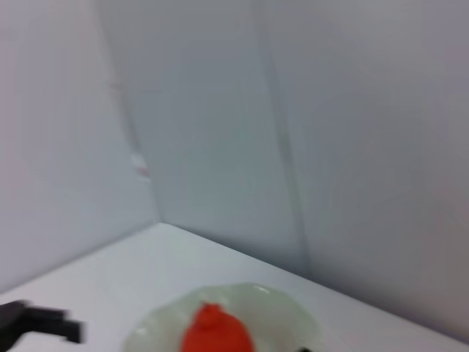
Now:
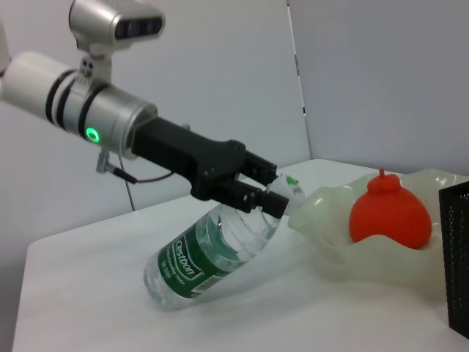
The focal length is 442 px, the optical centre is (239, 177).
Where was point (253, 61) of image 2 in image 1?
[89, 133]
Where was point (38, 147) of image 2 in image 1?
out of view
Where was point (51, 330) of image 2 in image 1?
out of view
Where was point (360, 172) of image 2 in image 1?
[204, 247]
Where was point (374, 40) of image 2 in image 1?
[206, 129]
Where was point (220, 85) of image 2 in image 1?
[52, 161]
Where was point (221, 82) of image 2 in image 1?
[53, 158]
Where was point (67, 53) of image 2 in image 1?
out of view
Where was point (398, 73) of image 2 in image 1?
[229, 163]
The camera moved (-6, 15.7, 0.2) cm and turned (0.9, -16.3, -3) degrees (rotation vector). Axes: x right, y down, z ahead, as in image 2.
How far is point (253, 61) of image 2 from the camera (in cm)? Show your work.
In image 1: (89, 133)
Lens distortion: small
Without the rotation = (89, 133) rotated by (-0.9, 16.3, 3) degrees = (222, 138)
Parallax in y = 138 - 61 = 77 px
Pixels from centre = 138 - 177 = -39 px
Depth = (focal length * move down - pixels from centre * move ahead) / parallax = (442 * 15.7 - (-39) * 0.2) / 77 = (6939.4 - (-7.8)) / 77 = 6947.2 / 77 = 90.2 cm
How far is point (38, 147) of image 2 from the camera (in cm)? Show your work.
In image 1: out of view, so can't triangulate
Estimated depth ≈ 77.0 cm
